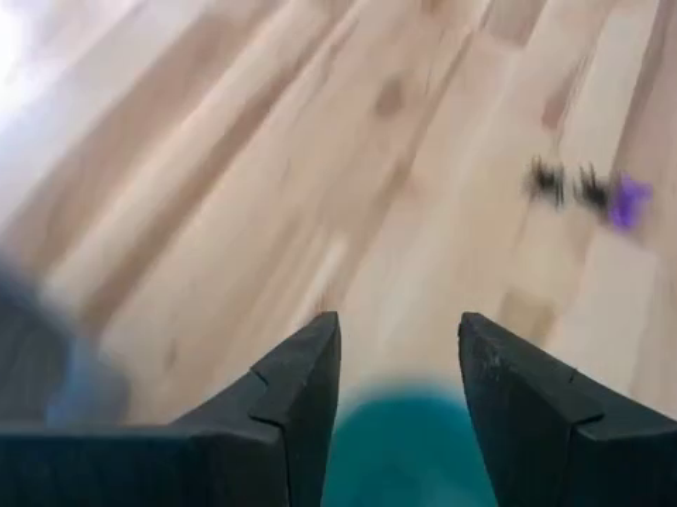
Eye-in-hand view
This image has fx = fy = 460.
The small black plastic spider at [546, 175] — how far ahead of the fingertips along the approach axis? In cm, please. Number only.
21.2
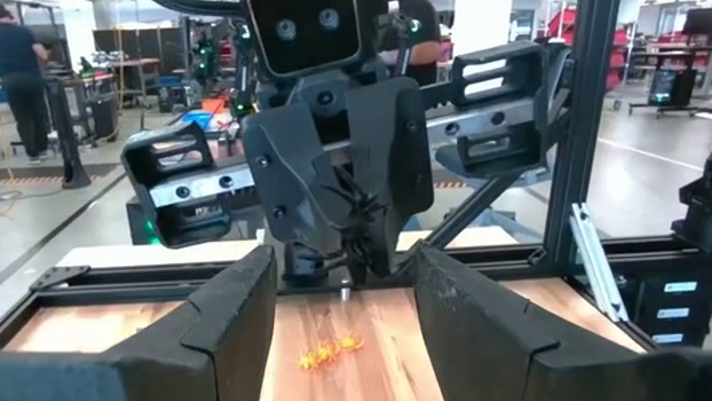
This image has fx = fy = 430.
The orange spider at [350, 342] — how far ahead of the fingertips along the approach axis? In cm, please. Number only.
31.0
